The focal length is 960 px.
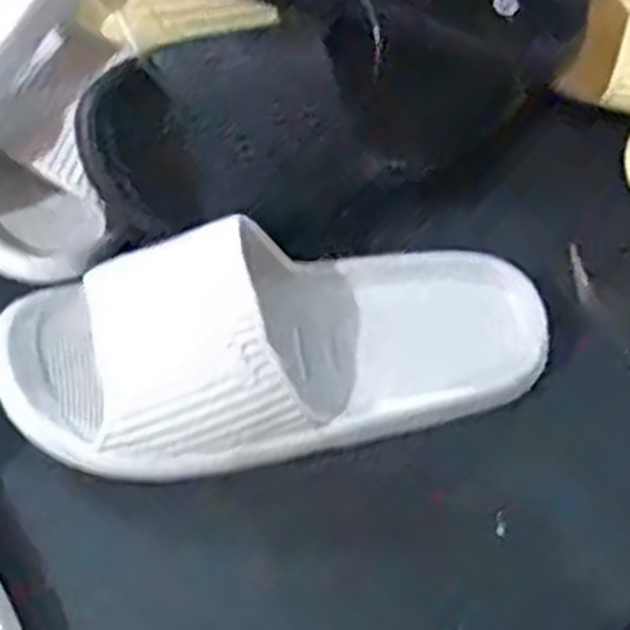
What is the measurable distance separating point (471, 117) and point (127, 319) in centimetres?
22.8

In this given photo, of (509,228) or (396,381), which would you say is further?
(509,228)

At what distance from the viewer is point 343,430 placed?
507 millimetres

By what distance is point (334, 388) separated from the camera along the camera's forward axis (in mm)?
511

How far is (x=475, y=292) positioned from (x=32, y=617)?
0.292 metres

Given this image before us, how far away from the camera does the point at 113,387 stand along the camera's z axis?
491mm

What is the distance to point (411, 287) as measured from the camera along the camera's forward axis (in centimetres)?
53.6

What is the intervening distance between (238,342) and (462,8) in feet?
0.731

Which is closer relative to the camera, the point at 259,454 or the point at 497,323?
the point at 259,454

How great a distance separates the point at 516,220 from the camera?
0.575 metres

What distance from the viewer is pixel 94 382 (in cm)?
50.0

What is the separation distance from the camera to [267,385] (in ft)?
1.556

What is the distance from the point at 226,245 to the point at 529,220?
0.650 ft

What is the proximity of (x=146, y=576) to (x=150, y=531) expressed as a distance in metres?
0.025

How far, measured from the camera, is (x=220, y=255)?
48.1 cm

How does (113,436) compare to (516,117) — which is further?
(516,117)

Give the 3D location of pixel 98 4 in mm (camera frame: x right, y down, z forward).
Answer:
(-115, -165, 512)

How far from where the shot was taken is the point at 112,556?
50.7 cm

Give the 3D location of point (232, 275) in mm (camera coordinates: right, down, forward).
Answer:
(-41, -19, 477)

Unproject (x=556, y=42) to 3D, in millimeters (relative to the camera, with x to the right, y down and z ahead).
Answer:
(133, -150, 541)

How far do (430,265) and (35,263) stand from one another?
22.1 centimetres
